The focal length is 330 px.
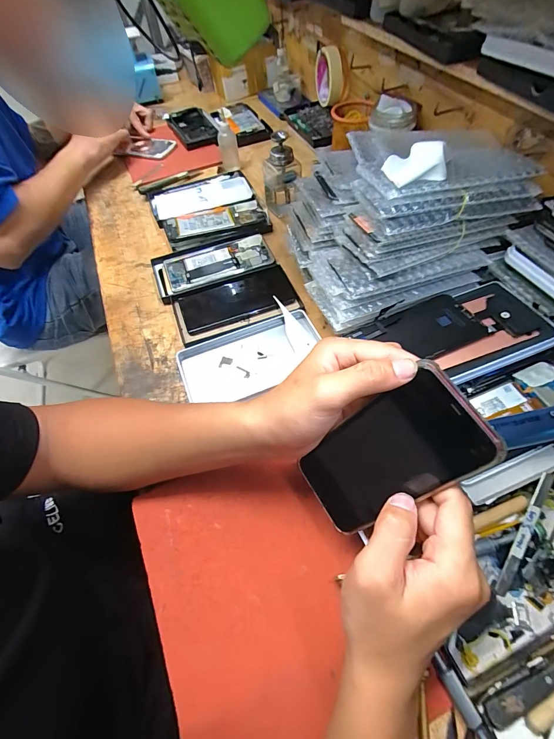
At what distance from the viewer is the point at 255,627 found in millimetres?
276

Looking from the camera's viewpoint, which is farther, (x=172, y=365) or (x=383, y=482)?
(x=172, y=365)

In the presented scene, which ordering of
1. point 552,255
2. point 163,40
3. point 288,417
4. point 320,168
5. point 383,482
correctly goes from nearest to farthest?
point 288,417 < point 383,482 < point 552,255 < point 320,168 < point 163,40

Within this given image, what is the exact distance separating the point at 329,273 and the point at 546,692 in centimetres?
40.0

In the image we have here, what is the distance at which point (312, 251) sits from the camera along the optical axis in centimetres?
42.5

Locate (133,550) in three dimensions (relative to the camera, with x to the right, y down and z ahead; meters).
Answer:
(-0.182, 0.230, 0.422)

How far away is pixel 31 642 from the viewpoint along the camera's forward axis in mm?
354

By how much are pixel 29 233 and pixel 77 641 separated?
55.0 cm

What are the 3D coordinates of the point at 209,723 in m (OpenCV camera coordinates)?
(-0.050, 0.263, 0.246)

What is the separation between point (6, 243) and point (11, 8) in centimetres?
40.0

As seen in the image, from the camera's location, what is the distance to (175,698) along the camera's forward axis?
0.254 meters

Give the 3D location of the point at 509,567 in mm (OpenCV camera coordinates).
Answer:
(201, 171, 285)

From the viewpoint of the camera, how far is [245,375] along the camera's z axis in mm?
422

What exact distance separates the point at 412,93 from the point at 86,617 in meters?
0.852

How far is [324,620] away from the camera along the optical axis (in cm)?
27.6

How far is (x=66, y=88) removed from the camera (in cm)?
76.3

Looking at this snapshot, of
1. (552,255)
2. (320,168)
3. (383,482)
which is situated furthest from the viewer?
(320,168)

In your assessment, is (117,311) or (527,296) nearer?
(527,296)

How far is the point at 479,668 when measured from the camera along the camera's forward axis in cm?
25.5

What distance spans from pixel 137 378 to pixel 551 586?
0.463 meters

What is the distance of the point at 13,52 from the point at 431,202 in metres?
0.856

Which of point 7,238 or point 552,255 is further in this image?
point 7,238

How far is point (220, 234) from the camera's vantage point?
54.7cm
